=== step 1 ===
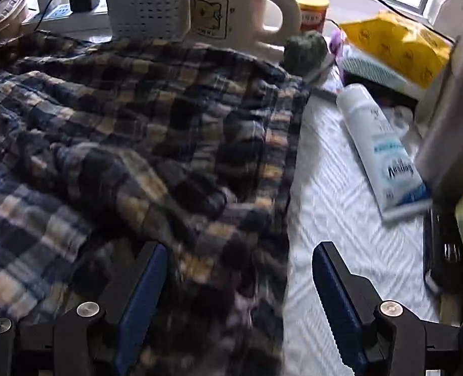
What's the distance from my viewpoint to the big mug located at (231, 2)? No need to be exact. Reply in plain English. 30 centimetres from the camera.
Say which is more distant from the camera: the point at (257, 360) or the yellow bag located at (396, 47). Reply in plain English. My answer is the yellow bag located at (396, 47).
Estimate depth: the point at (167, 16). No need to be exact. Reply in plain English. 31 centimetres, roughly.
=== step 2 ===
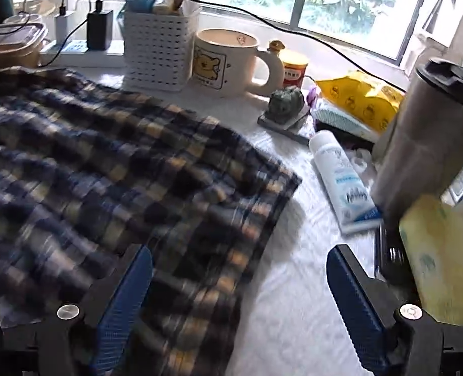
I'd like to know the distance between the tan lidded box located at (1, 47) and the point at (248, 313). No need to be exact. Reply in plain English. 52 centimetres or so.
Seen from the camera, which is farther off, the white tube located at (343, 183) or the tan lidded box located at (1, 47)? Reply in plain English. The tan lidded box.
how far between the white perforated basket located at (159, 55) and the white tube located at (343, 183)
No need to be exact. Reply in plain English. Roughly 29 centimetres in a straight line.
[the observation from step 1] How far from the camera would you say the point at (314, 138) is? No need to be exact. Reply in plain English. Roughly 25 centimetres from the viewpoint.
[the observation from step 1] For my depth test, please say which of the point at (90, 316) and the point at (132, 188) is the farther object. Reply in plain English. The more distant is the point at (132, 188).
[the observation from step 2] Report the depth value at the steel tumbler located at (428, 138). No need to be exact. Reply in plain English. Depth: 22 centimetres.
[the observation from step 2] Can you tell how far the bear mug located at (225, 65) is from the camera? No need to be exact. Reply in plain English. It's about 40 centimetres away.
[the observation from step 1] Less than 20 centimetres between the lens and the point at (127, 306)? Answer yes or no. Yes.
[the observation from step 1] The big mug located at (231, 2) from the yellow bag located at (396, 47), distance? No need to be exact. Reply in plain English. Looks like 18 centimetres.
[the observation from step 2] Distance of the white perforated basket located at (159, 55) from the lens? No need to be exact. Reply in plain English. Close to 38 centimetres.
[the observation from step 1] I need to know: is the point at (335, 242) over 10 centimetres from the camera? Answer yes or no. Yes.
